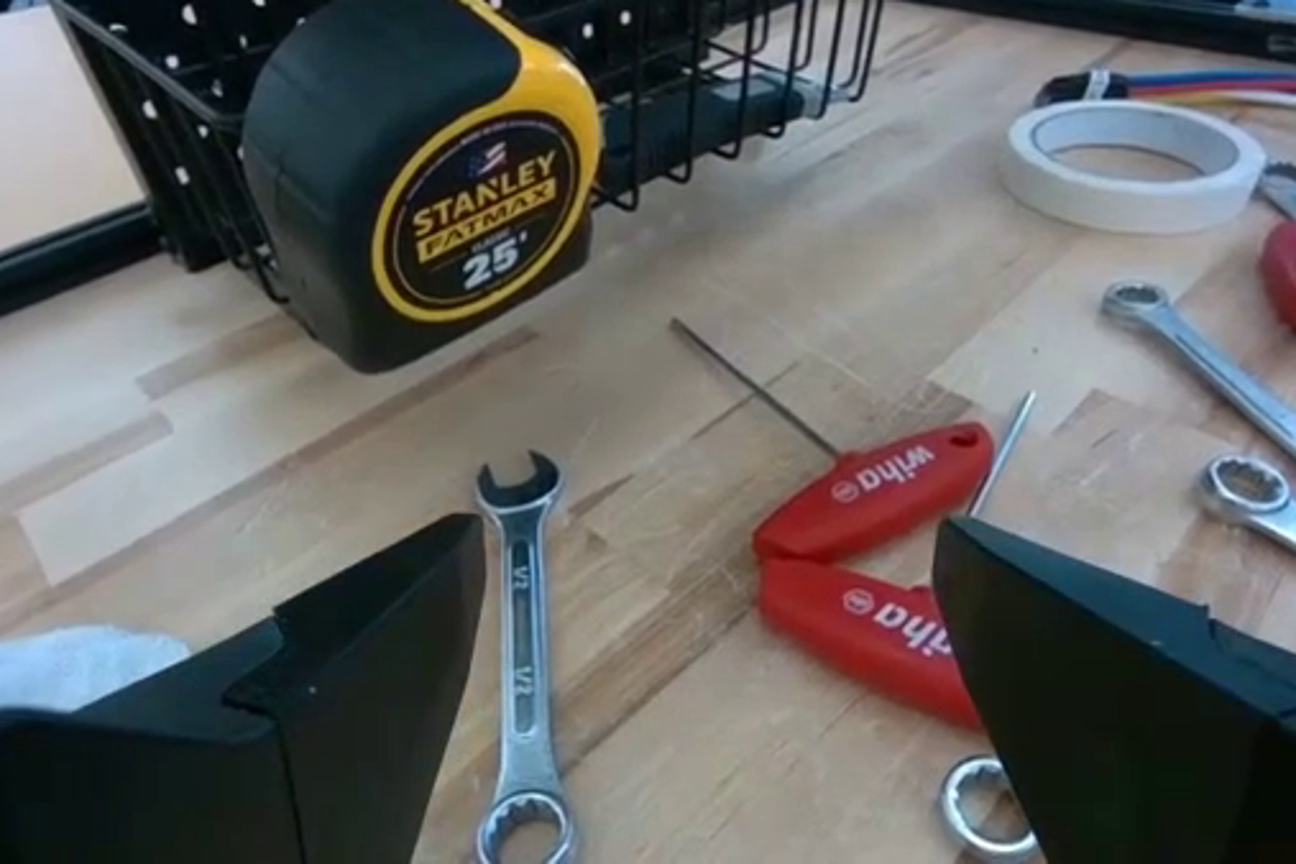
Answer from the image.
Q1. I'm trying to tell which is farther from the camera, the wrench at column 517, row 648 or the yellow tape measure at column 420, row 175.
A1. The wrench

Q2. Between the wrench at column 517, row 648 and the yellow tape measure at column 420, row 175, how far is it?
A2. 118 mm

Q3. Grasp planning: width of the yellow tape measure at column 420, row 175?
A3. 86 mm

